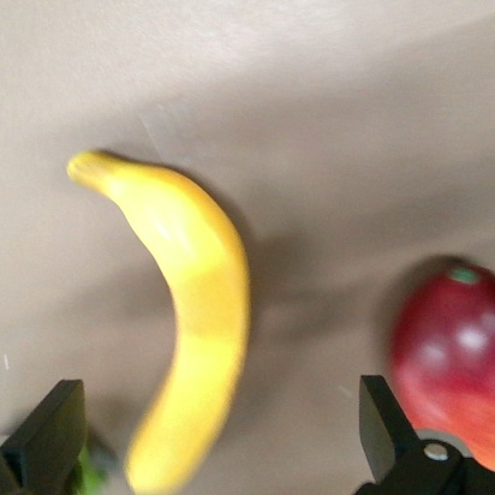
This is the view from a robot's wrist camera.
- How far forward, along the gripper's axis, is the banana @ x=189, y=315 from the tips of the jaws in centimeters? A rough figure will do.
- 5 centimeters.
- For alignment with the banana @ x=189, y=315, how should the TCP move across and up or down in its own frame in centimeters? A rough figure will do.
- Left by 2 centimeters, up by 1 centimeter.
